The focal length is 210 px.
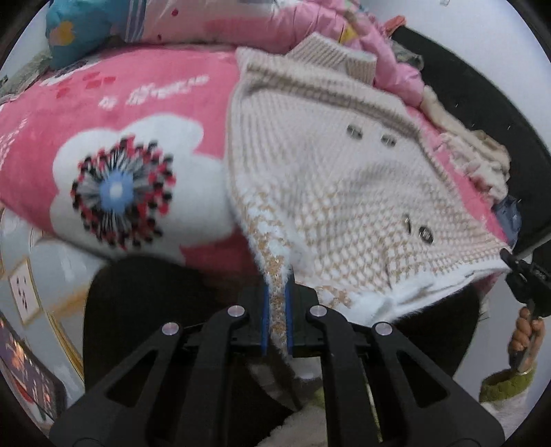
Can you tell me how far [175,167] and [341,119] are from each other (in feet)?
0.822

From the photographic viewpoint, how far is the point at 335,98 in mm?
313

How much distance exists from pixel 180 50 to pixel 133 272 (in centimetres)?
53.4

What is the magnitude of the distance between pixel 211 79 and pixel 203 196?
236mm

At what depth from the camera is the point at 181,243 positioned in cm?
19.2

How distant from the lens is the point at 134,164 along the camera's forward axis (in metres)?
0.172

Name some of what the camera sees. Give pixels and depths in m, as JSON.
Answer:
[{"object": "sweater", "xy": [320, 165], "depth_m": 0.215}, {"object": "pink blanket", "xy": [114, 113], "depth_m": 0.194}]

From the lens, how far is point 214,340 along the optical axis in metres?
0.061

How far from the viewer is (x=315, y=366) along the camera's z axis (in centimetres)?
9.8

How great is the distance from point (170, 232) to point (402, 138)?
1.412 ft

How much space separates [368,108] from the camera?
32.7cm

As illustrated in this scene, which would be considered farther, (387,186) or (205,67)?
(205,67)

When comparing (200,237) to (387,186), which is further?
(387,186)

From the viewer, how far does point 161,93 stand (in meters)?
0.235

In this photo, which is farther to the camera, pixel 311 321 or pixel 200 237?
pixel 200 237

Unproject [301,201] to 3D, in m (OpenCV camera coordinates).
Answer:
(0.021, -0.016, 0.182)

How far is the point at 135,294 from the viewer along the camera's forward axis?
0.146 meters

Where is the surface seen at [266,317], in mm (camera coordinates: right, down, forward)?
(-4, 38, 76)
